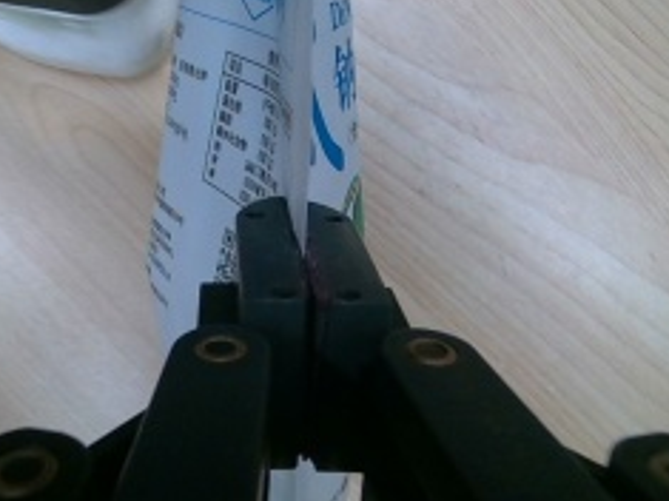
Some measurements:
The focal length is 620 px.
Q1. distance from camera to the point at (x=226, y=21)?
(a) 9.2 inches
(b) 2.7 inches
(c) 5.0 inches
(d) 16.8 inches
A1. (c)

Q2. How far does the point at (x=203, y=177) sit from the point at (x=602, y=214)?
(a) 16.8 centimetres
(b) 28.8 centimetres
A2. (a)

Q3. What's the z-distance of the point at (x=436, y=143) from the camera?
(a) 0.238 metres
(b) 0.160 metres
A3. (a)

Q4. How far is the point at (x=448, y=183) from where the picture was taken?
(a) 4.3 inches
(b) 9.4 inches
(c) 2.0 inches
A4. (b)

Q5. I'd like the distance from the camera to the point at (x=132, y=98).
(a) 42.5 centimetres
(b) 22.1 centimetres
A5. (b)

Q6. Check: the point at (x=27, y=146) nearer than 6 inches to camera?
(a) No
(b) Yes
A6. (a)

